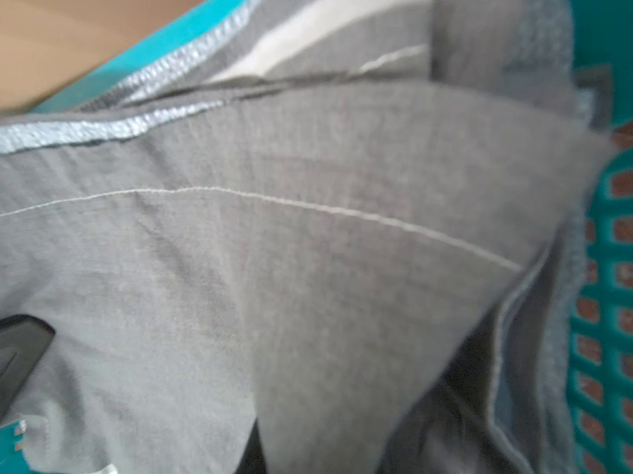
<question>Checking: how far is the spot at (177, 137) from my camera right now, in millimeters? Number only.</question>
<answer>81</answer>
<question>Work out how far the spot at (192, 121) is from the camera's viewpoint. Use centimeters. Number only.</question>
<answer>7.8</answer>
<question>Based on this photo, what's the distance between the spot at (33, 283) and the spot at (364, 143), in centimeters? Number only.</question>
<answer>16.1</answer>
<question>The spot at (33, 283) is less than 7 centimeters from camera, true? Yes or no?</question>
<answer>no</answer>
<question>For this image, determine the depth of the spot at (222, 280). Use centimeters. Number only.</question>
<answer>9.3</answer>
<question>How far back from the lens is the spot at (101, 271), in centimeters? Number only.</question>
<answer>10.8</answer>
